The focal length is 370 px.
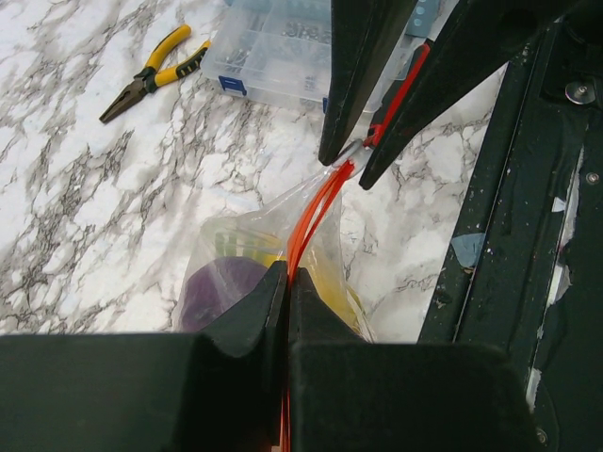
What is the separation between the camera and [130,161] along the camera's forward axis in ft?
1.377

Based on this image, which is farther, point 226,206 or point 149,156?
point 149,156

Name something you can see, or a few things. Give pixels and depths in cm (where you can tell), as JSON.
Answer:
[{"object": "worktop", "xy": [94, 207], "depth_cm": 40.4}, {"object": "zipper", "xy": [303, 227]}]

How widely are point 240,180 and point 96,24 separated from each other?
1.099 ft

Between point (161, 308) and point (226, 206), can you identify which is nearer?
point (161, 308)

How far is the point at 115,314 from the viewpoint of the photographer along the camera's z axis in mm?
361

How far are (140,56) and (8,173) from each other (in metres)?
0.214

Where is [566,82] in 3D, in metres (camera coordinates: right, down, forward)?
(0.280, -0.158, 0.389)

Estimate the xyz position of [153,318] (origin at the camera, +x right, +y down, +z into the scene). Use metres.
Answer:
(-0.146, 0.085, 0.355)

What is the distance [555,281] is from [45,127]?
58.4 centimetres

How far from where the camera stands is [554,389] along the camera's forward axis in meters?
0.297

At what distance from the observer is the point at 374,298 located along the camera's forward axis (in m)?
0.339

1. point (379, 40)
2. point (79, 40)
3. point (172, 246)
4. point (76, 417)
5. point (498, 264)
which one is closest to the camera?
point (76, 417)

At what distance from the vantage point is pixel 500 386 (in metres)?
0.031

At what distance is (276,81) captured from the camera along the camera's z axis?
396 millimetres

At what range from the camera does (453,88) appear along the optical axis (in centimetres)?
9.8

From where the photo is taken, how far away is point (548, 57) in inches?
15.93

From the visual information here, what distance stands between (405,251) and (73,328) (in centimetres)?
33.3
